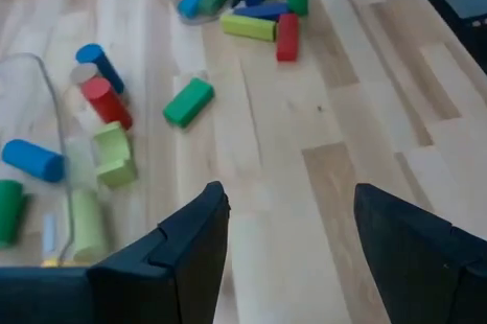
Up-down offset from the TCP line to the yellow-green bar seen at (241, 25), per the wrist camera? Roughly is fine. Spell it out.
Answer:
Forty-eight millimetres up
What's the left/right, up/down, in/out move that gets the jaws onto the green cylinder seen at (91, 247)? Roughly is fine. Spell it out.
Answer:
One hundred fifty-six millimetres left; one hundred twenty-nine millimetres down; one hundred forty-five millimetres forward
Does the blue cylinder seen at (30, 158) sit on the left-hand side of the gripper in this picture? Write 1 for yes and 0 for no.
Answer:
1
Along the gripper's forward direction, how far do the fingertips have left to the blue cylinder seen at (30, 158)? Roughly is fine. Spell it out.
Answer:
Two hundred eighteen millimetres
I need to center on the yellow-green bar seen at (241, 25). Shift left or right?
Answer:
Left
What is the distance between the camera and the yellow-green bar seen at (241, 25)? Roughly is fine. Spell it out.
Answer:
Four hundred forty-three millimetres
